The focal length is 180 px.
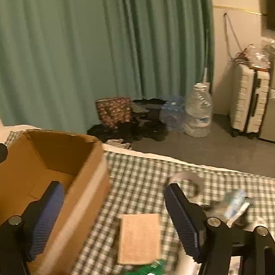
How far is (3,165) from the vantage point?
0.322 meters

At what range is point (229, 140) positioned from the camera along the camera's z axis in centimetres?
145.7

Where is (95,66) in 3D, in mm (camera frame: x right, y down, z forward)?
(-342, -594, 1403)

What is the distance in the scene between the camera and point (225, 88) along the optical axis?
65.24 inches

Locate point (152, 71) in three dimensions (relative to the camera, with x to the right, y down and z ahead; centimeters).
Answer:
(18.1, -72.9, 191.5)

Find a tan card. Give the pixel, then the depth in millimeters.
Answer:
(138,237), 285 millimeters

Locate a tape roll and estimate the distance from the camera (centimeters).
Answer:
(186, 179), 41.3 centimeters

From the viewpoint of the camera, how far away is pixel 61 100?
3.484 feet

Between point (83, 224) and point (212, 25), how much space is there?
181.2 cm

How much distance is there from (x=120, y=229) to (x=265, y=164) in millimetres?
1401

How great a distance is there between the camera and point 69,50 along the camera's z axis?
3.468ft

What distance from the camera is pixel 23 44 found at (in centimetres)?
71.3

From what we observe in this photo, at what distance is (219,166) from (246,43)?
3.830ft

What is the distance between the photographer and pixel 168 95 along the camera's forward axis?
6.613 ft

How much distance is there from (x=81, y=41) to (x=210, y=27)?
1186 millimetres

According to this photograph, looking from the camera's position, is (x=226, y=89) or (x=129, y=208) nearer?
(x=129, y=208)

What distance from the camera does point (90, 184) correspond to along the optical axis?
0.290 m

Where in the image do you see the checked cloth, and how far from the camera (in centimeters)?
(262, 204), 32.2 centimeters

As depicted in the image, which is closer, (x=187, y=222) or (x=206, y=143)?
(x=187, y=222)

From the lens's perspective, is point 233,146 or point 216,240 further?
point 233,146

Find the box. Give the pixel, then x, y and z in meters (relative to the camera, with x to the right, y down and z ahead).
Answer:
[85,198], at (-0.083, 0.102, 0.278)
